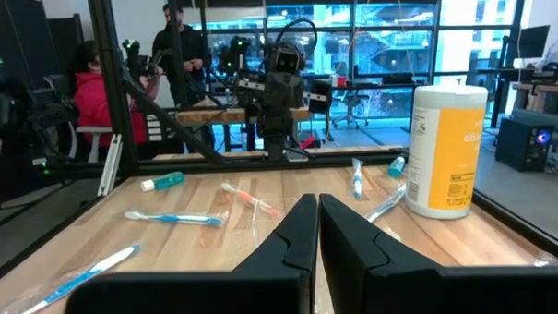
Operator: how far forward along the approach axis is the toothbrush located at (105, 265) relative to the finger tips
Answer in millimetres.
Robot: 221mm
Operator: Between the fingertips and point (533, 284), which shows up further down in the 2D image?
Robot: point (533, 284)
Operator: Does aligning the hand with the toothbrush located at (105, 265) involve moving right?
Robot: no
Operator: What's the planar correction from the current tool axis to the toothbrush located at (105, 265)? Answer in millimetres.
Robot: 258mm left; 213mm down
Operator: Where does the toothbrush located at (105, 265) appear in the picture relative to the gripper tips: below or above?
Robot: below
